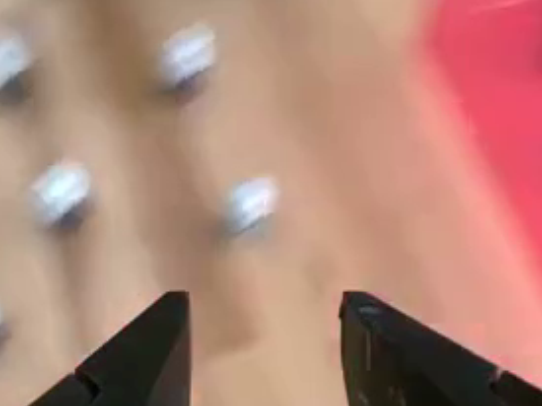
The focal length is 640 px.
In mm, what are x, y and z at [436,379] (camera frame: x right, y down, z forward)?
(19, 20, 74)

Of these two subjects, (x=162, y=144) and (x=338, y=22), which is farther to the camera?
(x=338, y=22)

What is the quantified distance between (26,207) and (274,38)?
17.3 centimetres

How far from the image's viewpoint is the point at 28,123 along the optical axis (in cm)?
33.8

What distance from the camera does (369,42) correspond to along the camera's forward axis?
15.16 inches

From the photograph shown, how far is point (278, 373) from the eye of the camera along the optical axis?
0.988 feet

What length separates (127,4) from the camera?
37.6cm

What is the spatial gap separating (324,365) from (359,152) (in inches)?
4.63

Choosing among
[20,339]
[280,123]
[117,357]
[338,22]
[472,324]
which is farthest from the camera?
[338,22]

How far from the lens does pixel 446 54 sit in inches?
15.28

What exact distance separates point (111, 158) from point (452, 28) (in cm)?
21.9

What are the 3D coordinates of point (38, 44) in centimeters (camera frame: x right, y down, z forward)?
(-13.5, -9.2, 35.8)

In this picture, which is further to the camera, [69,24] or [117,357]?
[69,24]

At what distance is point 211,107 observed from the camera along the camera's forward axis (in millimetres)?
355

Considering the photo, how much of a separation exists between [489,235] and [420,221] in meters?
0.036

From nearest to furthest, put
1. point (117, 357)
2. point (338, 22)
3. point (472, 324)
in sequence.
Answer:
point (117, 357) → point (472, 324) → point (338, 22)

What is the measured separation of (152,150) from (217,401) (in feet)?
0.441

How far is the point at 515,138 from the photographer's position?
0.369 metres

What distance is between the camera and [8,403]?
280mm

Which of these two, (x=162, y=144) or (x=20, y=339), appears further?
(x=162, y=144)

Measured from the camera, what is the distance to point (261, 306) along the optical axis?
31.3 centimetres

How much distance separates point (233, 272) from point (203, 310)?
24 millimetres

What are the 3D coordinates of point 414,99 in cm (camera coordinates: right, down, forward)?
(8.1, -5.9, 37.3)
